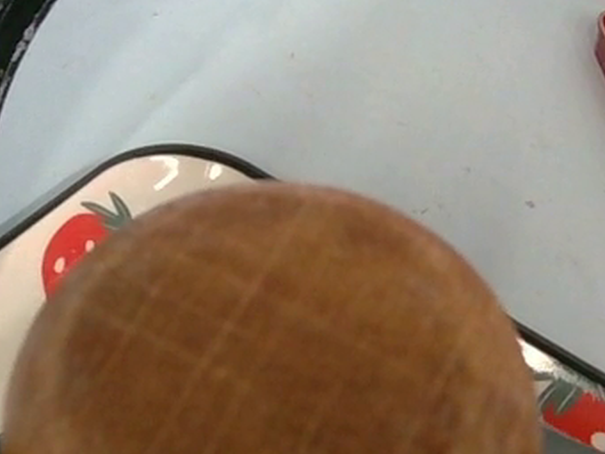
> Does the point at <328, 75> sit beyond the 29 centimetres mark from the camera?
yes
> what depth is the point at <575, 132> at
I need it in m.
0.414
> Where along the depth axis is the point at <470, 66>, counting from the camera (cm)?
43.8
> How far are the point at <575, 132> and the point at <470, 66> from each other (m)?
0.070
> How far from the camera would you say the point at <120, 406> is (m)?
0.059
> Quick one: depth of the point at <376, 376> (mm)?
61
